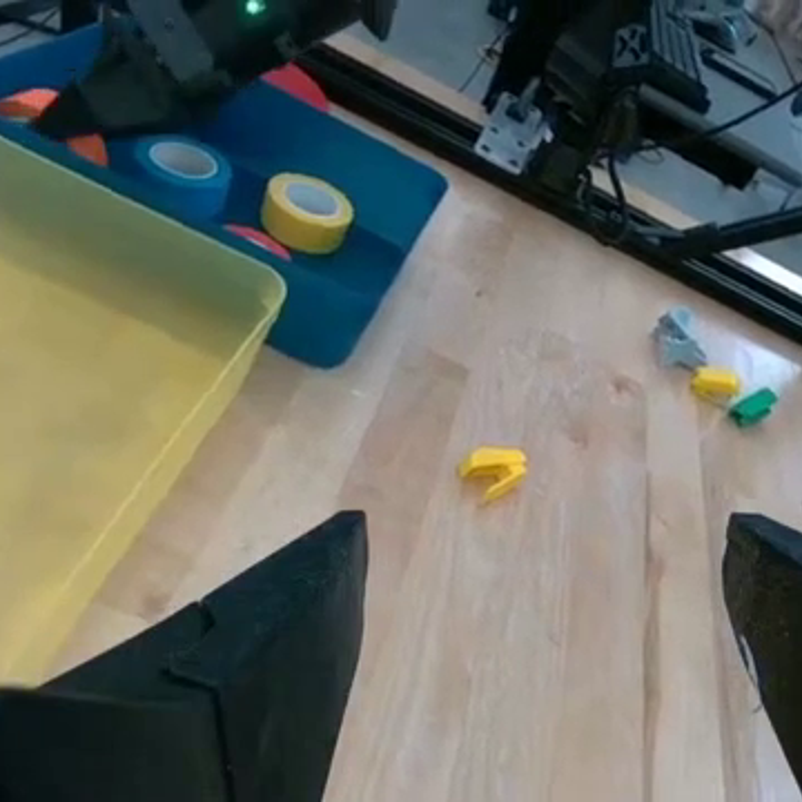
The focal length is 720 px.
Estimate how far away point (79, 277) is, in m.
0.396
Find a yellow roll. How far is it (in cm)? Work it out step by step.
Location: (304, 210)
Endpoints: (263, 200), (348, 228)
Size in pixels = √((348 − 263)² + (228 − 200)²) = 89 px
True size ≈ 5.9 cm
Depth = focal length × true size ÷ size in pixels = 720 × 5.9 ÷ 89 = 47.7 cm
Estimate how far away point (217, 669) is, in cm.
6.2
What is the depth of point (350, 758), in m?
0.296
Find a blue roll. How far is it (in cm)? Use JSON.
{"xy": [179, 163], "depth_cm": 47.8}
